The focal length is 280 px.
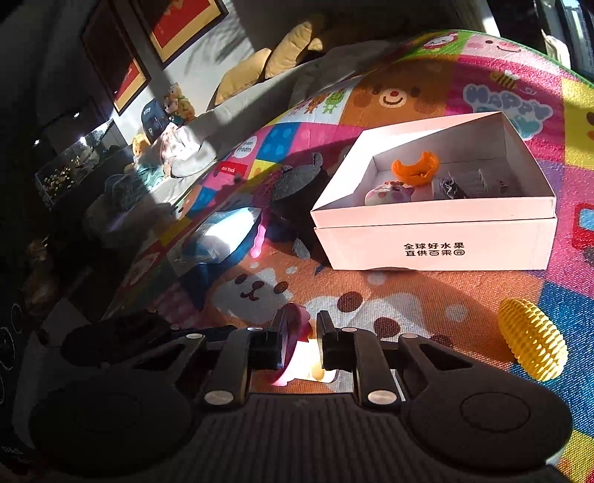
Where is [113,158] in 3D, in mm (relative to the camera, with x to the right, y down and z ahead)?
(-1749, -867, 2060)

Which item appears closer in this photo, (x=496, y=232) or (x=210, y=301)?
(x=496, y=232)

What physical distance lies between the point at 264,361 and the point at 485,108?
43.3 cm

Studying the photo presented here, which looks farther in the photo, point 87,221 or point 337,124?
point 87,221

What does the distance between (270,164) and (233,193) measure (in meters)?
0.108

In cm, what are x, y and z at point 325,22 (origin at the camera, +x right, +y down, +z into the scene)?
(10.6, -96.2, 87.0)

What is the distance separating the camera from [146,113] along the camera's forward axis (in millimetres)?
1715

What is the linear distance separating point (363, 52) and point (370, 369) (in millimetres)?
981

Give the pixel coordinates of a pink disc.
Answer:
(293,342)

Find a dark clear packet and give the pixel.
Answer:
(460, 186)

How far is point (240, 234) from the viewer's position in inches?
14.82

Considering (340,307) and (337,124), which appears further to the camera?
(337,124)

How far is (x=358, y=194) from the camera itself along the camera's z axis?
0.313 metres

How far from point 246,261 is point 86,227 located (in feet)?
7.114

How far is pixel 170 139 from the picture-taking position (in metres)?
1.647

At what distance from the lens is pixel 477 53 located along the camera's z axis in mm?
317

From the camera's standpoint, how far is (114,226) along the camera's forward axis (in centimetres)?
157.0

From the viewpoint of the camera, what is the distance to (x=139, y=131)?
2005 mm

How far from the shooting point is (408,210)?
186 mm
